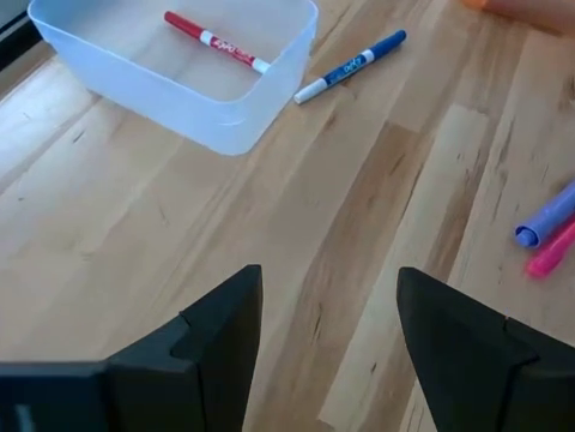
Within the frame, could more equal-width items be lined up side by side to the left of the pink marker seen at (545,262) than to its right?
yes
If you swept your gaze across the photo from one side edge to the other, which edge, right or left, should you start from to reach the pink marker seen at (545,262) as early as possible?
right
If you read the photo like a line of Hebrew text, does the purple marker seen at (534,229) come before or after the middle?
before
